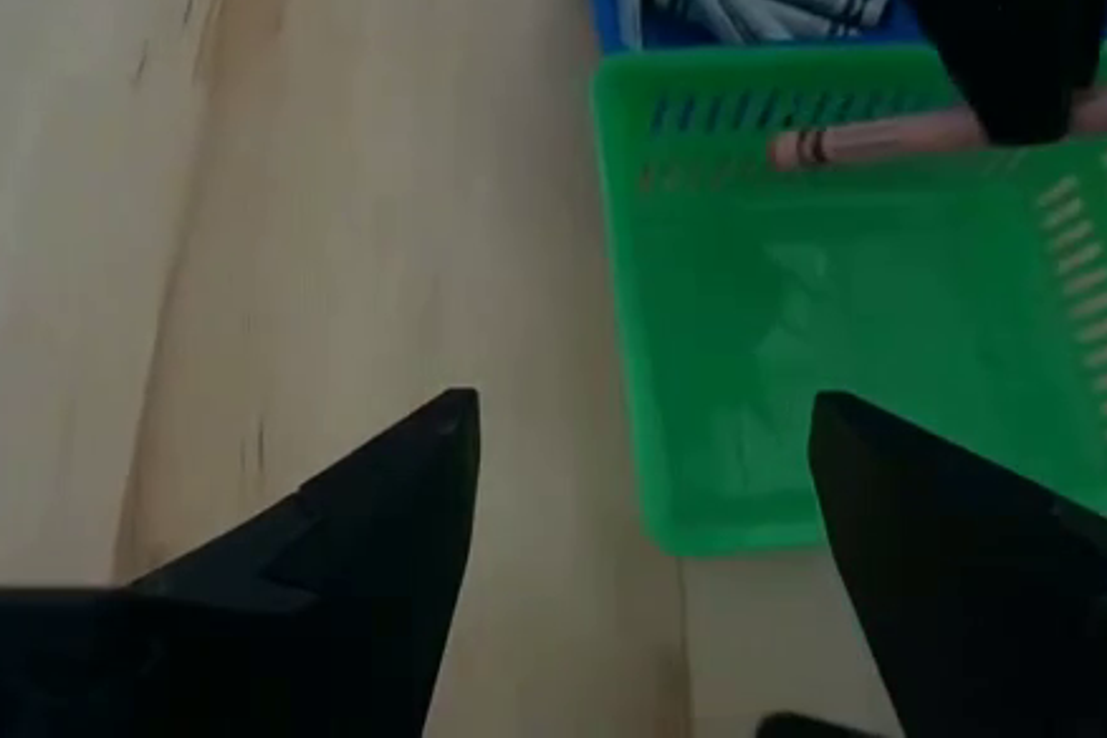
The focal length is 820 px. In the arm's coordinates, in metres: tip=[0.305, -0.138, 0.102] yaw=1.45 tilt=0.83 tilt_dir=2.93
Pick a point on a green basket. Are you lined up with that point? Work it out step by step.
Green basket: at (1032, 294)
Spot straight below the gripper: (578, 559)
Gap right in the image ≈ 0.132 m
Gap up in the image ≈ 0.075 m
Image right, in the arm's axes = (cos(yaw), sin(yaw)) = (cos(1.45), sin(1.45)) = (0.121, 0.993)
Image up, in the arm's axes = (-sin(yaw), cos(yaw)) = (-0.993, 0.121)
Move = gap right · image right + gap up · image up = 0.132 · (0.121, 0.993) + 0.075 · (-0.993, 0.121) = (-0.059, 0.140) m
Goal = tip + move = (0.305, -0.138) + (-0.059, 0.140) = (0.246, 0.002) m
Length of the move = √((-0.059)² + 0.140²) = 0.152 m
Lined up (within 0.02 m)? 0.152 ≥ 0.02, so no
